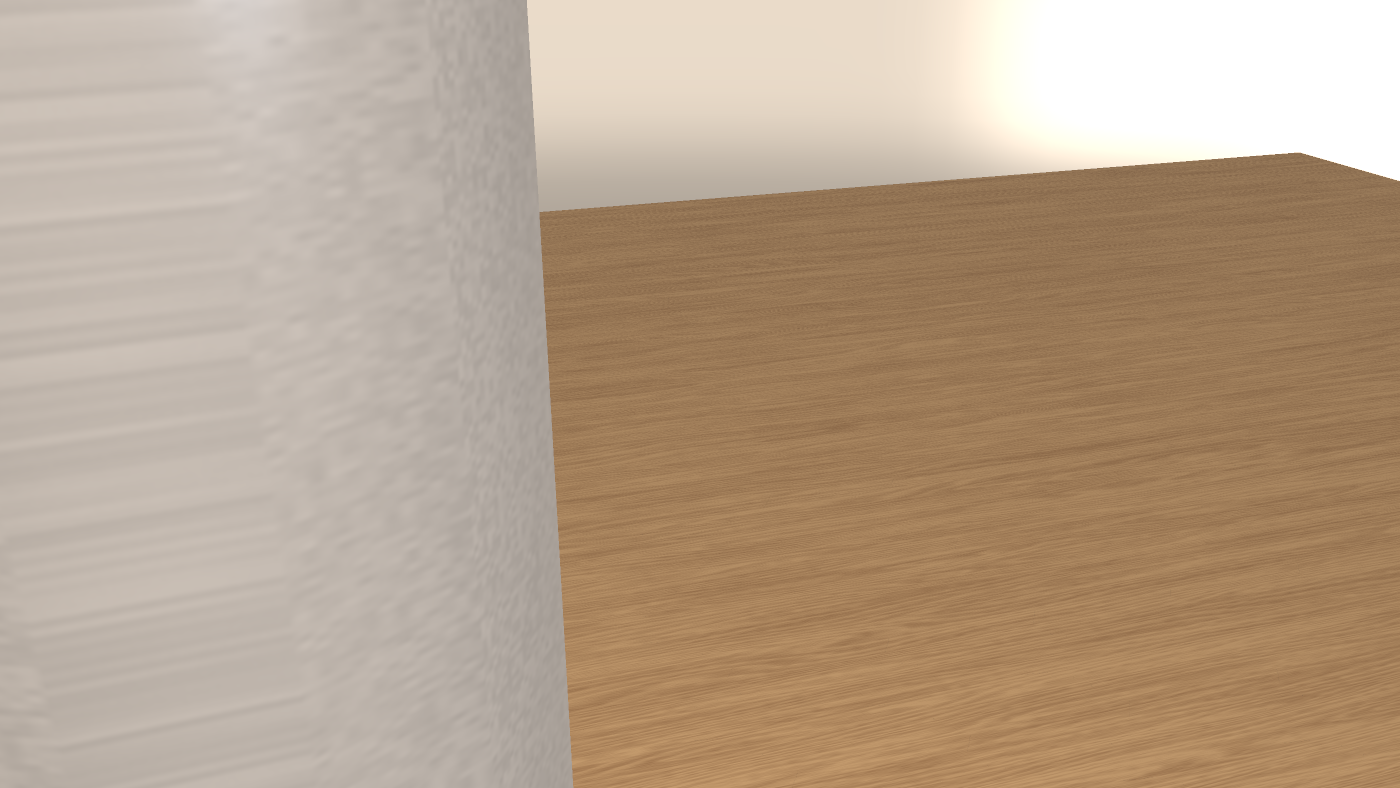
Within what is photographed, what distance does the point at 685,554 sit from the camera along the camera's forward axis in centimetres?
245.3

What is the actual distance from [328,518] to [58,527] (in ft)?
0.064

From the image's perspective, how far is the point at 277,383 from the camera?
0.330 ft

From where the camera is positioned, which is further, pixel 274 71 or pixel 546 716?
pixel 546 716

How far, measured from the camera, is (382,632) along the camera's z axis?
11.5 cm

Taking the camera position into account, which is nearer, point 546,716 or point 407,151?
point 407,151

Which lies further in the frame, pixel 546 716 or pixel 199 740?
pixel 546 716

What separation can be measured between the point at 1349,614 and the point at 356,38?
8.103 feet

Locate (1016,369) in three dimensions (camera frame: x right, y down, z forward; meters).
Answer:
(0.776, -0.060, 3.321)

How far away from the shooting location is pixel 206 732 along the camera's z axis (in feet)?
0.356

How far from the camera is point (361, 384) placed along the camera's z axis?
106 mm

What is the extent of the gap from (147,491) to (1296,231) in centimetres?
488.6

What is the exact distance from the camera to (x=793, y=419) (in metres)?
3.029

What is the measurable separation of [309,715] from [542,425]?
3.5 centimetres

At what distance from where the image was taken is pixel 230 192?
0.307ft

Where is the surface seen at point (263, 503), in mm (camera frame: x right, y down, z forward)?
(-33, 8, 103)

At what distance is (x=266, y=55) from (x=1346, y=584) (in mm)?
2569

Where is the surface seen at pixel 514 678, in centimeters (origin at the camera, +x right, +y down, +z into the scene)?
(-1.8, 2.8, 13.2)

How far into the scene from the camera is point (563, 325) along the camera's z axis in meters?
3.616

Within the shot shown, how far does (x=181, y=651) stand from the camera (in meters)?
0.105
